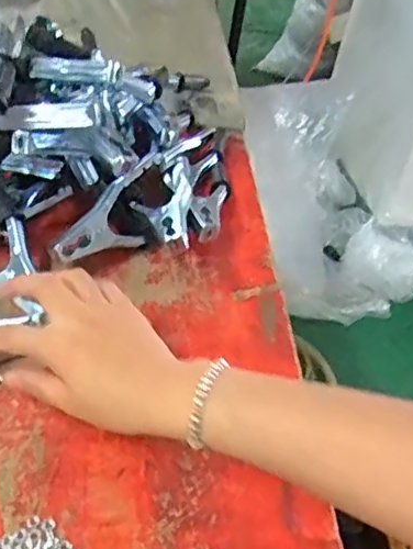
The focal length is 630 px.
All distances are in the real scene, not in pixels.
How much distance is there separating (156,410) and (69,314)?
3.34 inches

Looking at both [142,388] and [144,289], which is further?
[144,289]

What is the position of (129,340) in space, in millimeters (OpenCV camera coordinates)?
(-49, 42, 396)

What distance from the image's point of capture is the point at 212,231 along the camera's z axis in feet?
1.887

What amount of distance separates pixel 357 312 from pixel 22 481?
1437 mm

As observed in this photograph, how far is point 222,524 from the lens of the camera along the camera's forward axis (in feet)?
1.340

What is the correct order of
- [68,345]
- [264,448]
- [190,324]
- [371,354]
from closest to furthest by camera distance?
[264,448]
[68,345]
[190,324]
[371,354]

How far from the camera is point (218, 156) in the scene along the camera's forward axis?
2.297ft

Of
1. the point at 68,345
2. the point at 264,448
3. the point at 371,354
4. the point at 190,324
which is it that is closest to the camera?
the point at 264,448

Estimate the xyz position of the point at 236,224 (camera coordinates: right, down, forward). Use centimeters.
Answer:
(3.0, -5.1, 64.5)

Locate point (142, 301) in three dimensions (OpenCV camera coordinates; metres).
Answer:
(-0.056, 0.023, 0.542)

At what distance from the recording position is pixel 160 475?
16.84 inches

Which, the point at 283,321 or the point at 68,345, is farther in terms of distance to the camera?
the point at 283,321

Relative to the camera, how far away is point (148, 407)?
0.374 m

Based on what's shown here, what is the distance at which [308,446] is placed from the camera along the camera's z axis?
13.56 inches

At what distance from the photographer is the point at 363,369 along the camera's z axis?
1.630 m

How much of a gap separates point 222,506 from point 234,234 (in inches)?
11.35

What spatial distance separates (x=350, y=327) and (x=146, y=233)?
4.081ft

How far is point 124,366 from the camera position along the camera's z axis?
0.378 m

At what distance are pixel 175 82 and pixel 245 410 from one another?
1.742 ft

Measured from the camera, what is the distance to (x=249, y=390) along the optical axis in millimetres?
365

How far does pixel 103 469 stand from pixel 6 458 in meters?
0.065

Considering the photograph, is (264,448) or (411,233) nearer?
(264,448)
